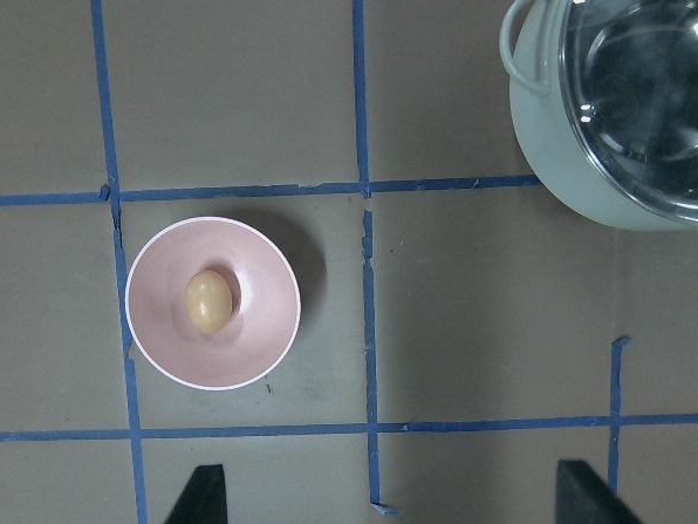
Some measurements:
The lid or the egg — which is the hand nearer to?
the egg
